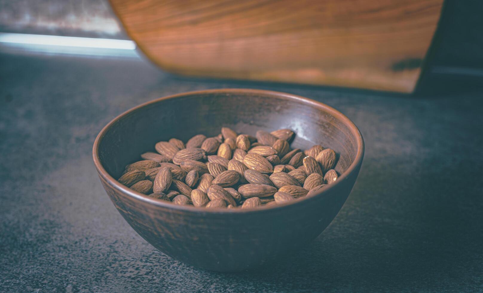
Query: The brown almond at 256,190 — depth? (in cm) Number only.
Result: 30.4
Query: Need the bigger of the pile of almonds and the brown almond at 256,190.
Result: pile of almonds
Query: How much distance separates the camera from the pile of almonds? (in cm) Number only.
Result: 32.6
